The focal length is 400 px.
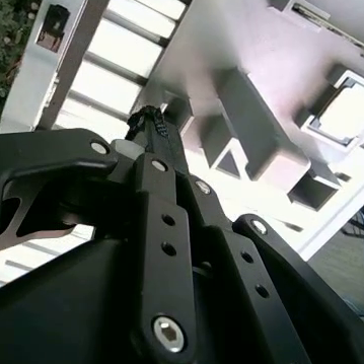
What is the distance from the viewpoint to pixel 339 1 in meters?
0.34

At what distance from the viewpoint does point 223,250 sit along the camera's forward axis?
10.0cm

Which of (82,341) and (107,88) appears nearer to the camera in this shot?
(82,341)

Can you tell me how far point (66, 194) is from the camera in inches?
4.26

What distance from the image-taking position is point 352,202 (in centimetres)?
47.6

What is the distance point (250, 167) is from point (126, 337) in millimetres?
211

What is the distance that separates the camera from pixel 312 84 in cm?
37.7

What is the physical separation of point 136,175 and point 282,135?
0.17m

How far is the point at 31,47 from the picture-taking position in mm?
167

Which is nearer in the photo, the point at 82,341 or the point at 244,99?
the point at 82,341

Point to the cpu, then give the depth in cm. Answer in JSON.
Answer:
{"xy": [351, 111], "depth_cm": 38.0}

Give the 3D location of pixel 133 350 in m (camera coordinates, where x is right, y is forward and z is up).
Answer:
(-0.008, 0.063, -0.026)

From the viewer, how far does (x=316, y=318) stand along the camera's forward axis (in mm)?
103

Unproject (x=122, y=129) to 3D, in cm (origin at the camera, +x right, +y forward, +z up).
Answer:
(-5.8, 38.6, 5.1)

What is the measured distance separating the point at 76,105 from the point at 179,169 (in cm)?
25.9

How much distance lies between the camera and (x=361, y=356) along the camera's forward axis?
0.09 metres

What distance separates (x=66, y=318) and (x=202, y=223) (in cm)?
5.3

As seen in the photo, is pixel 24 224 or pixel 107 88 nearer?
pixel 24 224
